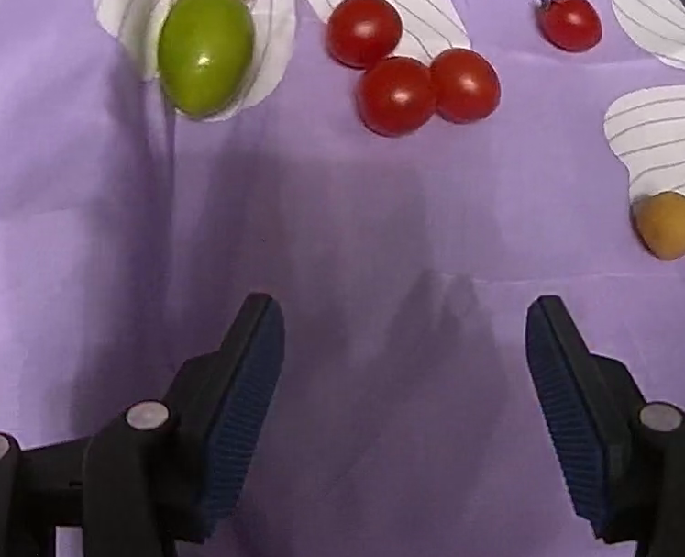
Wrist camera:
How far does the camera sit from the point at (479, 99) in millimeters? 192
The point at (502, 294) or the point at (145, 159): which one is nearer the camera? point at (145, 159)
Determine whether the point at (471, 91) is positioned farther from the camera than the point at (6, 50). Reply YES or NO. YES
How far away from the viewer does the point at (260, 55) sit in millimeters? 195
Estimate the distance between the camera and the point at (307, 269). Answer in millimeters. 172
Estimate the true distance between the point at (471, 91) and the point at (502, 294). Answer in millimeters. 73
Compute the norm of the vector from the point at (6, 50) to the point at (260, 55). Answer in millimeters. 94
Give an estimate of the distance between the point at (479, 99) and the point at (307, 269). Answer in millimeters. 88
